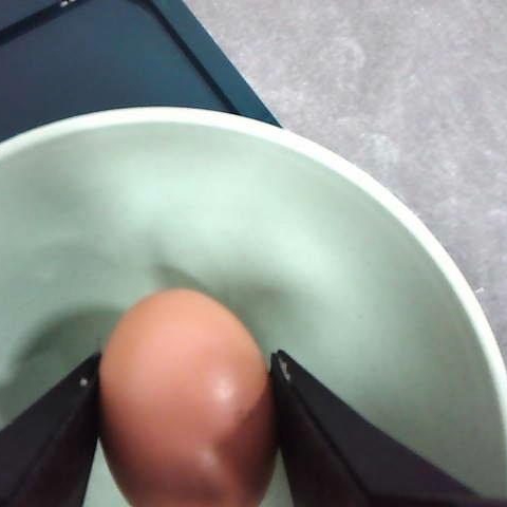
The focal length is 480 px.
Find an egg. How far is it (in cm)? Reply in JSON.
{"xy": [189, 440], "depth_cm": 9.5}
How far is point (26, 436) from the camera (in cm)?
8.6
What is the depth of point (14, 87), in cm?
16.4
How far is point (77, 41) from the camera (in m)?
0.17
